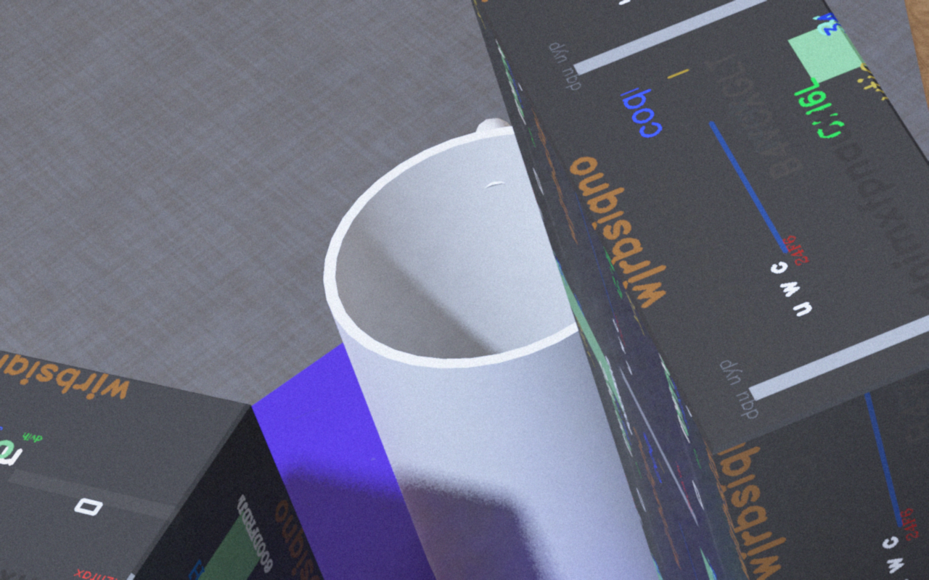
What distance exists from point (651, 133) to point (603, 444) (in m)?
0.17

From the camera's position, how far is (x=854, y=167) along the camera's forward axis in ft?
2.43

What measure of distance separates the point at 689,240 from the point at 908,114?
1.33 metres

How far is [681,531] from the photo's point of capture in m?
0.83

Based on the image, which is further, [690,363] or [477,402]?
[477,402]

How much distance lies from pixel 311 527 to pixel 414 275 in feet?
0.28

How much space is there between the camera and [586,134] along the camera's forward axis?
2.521ft

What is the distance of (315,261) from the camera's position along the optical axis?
6.841 feet

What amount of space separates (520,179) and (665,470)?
0.17m

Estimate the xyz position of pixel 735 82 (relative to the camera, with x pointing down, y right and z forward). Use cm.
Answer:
(-4.3, 5.6, 76.8)

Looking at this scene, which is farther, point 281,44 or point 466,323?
point 281,44

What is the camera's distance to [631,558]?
951 millimetres

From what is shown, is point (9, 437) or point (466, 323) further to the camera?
point (466, 323)

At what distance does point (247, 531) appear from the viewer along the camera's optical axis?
32.61 inches

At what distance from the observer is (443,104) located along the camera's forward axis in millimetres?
2155

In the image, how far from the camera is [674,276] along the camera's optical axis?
732 mm

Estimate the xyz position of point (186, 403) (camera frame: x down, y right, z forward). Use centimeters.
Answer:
(2.5, -6.2, 82.5)

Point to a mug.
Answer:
(490, 424)
